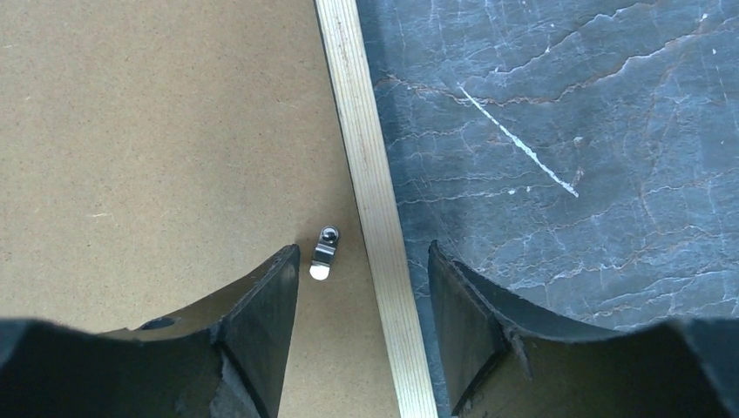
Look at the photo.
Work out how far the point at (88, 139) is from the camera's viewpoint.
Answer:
16.3 centimetres.
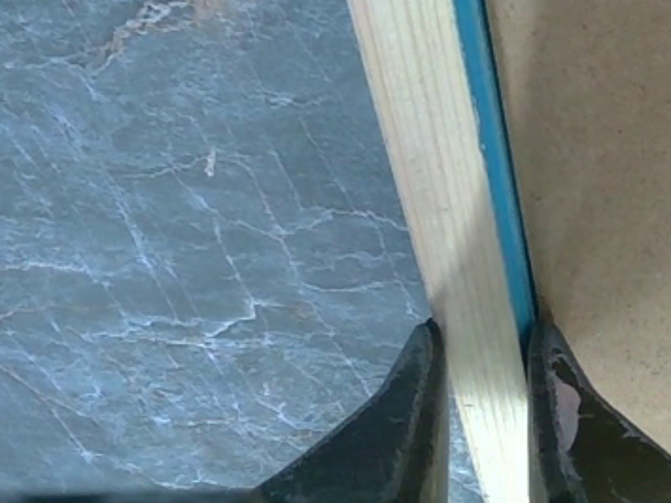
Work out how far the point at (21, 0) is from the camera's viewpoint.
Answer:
15.7 centimetres.
